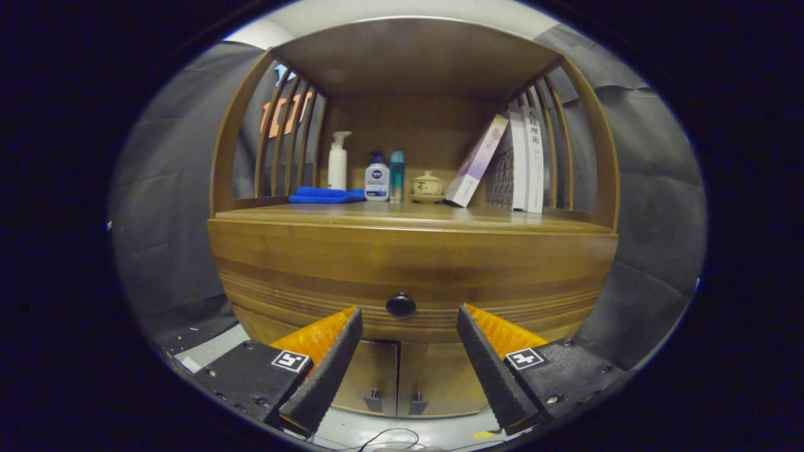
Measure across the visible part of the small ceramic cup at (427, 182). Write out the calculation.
True size: about 6.8 cm
Endpoints: (412, 182), (443, 182)
Size in the image = 443 - 412 = 31 px
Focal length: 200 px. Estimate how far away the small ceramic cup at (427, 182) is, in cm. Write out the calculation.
Depth = focal length * true size / size in the image = 200 * 6.8 / 31 = 43.9 cm
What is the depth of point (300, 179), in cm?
41.9
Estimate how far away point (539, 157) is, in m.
0.311
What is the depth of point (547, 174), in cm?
32.1
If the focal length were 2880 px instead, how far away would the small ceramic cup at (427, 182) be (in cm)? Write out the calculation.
Depth = focal length * true size / size in the image = 2880 * 6.8 / 31 = 631.7 cm
